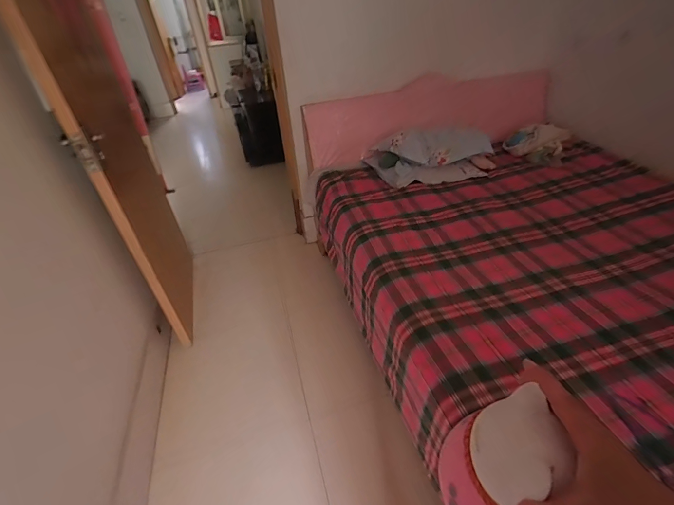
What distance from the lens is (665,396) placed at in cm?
77.1

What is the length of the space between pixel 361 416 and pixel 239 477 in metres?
0.474

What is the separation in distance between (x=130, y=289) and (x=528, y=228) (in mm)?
1609

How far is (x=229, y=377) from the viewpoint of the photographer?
4.950 feet

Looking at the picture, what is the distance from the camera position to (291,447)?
1246 millimetres

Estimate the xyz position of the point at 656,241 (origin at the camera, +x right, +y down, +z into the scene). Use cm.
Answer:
(112.1, -3.8, 118.2)

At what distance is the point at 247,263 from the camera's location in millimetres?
2035

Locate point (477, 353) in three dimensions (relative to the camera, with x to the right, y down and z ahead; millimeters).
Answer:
(378, 272, 905)

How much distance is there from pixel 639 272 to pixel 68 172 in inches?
75.48

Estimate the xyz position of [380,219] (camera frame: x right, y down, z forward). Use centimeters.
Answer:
(18.6, -14.2, 145.4)

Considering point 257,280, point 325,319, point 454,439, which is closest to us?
point 454,439

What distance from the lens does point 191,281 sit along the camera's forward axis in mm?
2022

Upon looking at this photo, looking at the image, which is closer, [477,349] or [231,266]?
[477,349]

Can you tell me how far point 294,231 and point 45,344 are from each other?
1.610 metres

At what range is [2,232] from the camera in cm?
98.3

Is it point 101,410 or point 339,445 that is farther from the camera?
point 339,445

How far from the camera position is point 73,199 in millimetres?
1159

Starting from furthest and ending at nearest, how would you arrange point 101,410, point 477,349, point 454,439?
1. point 101,410
2. point 477,349
3. point 454,439

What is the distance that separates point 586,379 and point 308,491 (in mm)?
909

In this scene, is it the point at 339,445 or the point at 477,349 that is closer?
the point at 477,349

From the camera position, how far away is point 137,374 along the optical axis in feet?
4.207

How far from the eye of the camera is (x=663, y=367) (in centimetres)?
81.3

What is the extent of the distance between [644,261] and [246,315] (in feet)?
5.430
